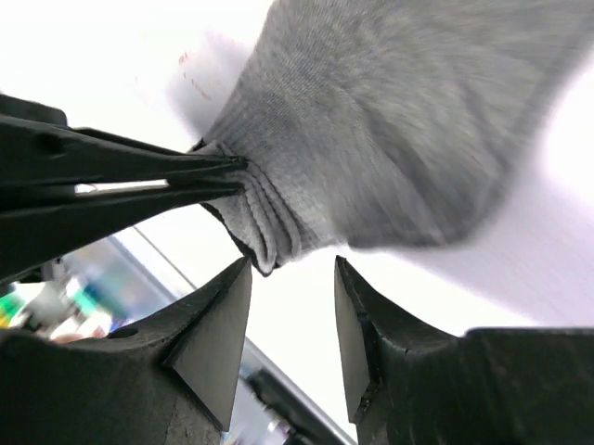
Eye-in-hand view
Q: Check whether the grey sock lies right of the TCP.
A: yep
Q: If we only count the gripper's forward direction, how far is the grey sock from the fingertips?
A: 0.9 inches
